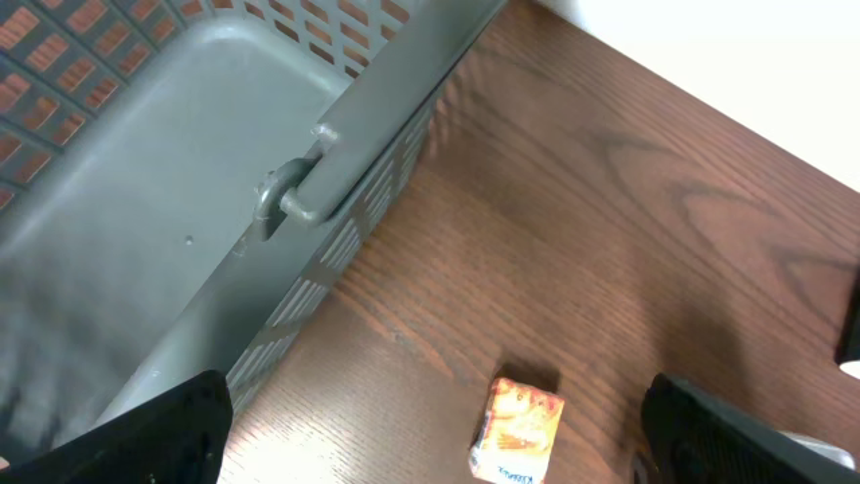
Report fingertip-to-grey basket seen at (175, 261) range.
13.3 inches
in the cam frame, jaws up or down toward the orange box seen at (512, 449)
down
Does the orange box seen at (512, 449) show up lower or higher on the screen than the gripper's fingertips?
lower
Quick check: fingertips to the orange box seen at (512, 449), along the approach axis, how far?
6.0 inches
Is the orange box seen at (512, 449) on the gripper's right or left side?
right
